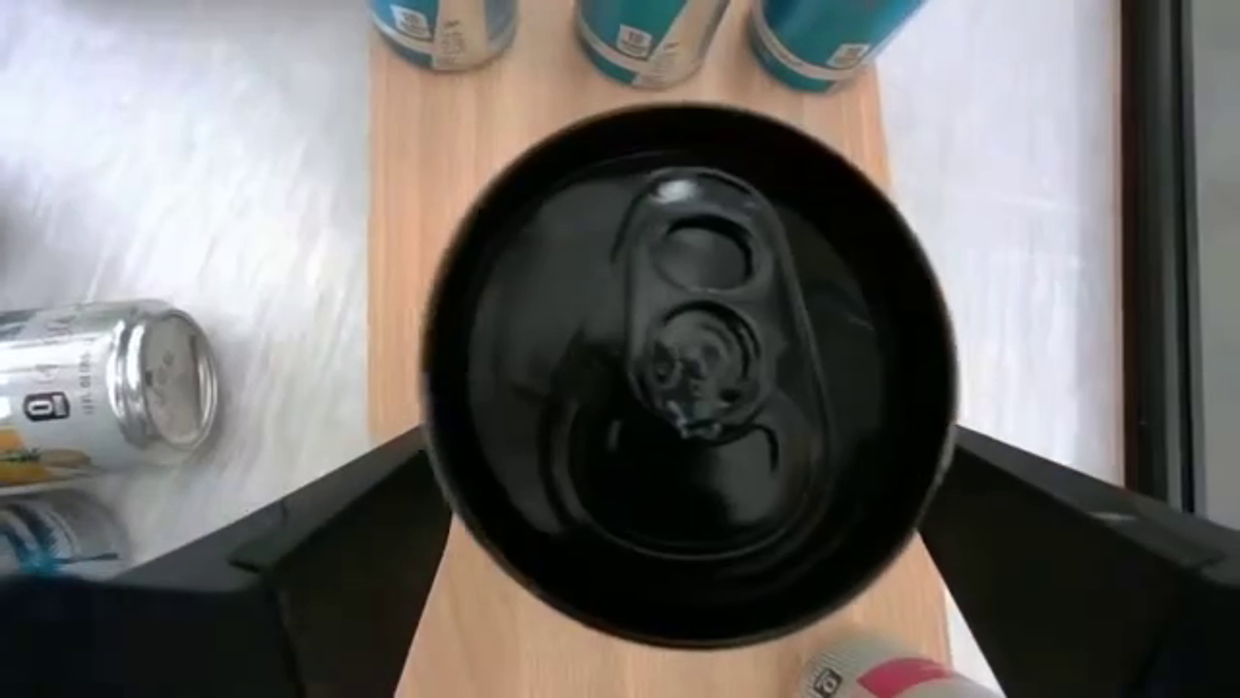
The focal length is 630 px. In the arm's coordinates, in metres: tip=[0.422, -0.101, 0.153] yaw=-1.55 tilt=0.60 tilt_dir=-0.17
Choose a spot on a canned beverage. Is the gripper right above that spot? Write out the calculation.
Canned beverage: at (62, 539)
Spot straight below the gripper: (677, 455)
Offset right in the picture ~ -0.165 m
Offset up in the picture ~ -0.022 m
Picture right, in the arm's axes = (cos(yaw), sin(yaw)) = (cos(-1.55), sin(-1.55)) = (0.021, -1.000)
Picture up, in the arm's axes = (-sin(yaw), cos(yaw)) = (1.000, 0.021)
Move = offset right * picture right + offset up * picture up = -0.165 * (0.021, -1.000) + (-0.022) * (1.000, 0.021) = (-0.025, 0.165) m
Goal = tip + move = (0.422, -0.101) + (-0.025, 0.165) = (0.397, 0.064) m
Distance to move = sqrt((-0.025)**2 + 0.165**2) = 0.167 m
Lined up (within 0.02 m)? 0.167 >= 0.02, so no
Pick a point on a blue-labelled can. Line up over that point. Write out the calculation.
Blue-labelled can: at (450, 35)
Spot straight below the gripper: (677, 455)
Offset right in the picture ~ -0.057 m
Offset up in the picture ~ 0.138 m
Picture right, in the arm's axes = (cos(yaw), sin(yaw)) = (cos(-1.55), sin(-1.55)) = (0.021, -1.000)
Picture up, in the arm's axes = (-sin(yaw), cos(yaw)) = (1.000, 0.021)
Move = offset right * picture right + offset up * picture up = -0.057 * (0.021, -1.000) + 0.138 * (1.000, 0.021) = (0.137, 0.060) m
Goal = tip + move = (0.422, -0.101) + (0.137, 0.060) = (0.559, -0.041) m
Distance to move = sqrt(0.137**2 + 0.060**2) = 0.150 m
Lined up before the move (within 0.02 m)? 0.150 >= 0.02, so no
